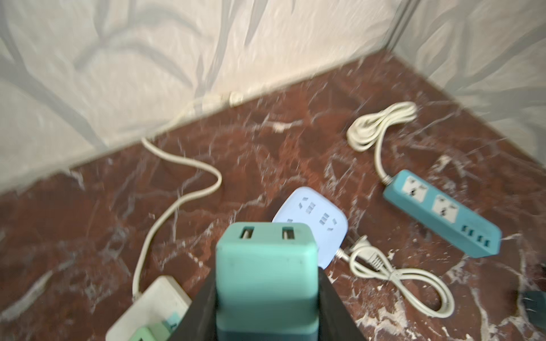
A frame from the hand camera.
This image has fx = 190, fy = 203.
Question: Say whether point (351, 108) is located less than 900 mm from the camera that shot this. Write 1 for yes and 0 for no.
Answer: 1

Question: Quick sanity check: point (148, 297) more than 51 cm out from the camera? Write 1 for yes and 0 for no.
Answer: 0

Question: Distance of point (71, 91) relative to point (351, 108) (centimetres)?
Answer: It's about 52.1 cm.

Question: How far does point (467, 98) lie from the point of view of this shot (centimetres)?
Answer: Depth: 49.2 cm.

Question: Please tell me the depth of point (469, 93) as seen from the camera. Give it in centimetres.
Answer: Around 49.1 cm.

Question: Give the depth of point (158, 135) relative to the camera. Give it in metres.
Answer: I'd estimate 0.386 m.

